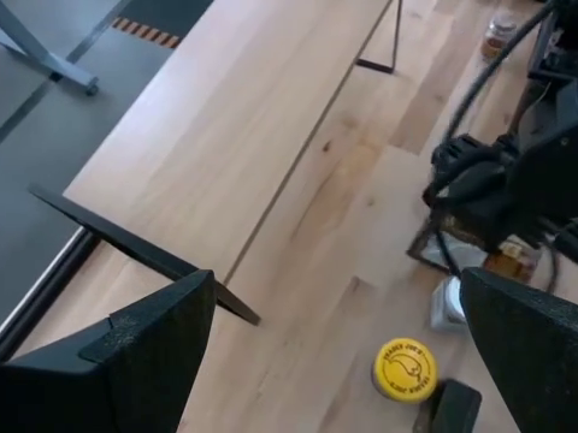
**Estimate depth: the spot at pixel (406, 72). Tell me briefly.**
The depth is 56.1 cm.

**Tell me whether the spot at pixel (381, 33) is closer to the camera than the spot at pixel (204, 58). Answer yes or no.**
No.

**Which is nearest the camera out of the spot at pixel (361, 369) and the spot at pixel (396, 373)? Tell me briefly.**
the spot at pixel (396, 373)

